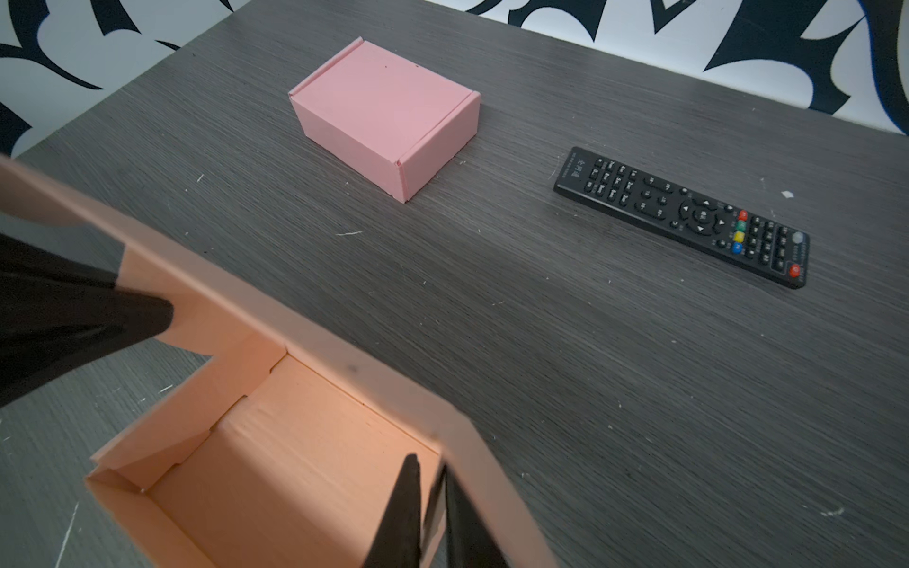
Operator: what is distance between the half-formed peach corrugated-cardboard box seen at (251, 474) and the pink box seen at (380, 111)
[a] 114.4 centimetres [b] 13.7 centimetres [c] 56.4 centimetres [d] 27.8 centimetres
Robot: d
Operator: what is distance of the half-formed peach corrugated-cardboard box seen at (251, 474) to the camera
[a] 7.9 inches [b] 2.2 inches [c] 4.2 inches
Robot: a
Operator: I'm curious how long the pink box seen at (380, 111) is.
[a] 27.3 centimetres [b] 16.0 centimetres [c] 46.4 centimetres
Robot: b
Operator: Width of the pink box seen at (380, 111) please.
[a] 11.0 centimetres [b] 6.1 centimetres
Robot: a
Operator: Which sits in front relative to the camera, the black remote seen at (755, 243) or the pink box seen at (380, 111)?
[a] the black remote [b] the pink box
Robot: a
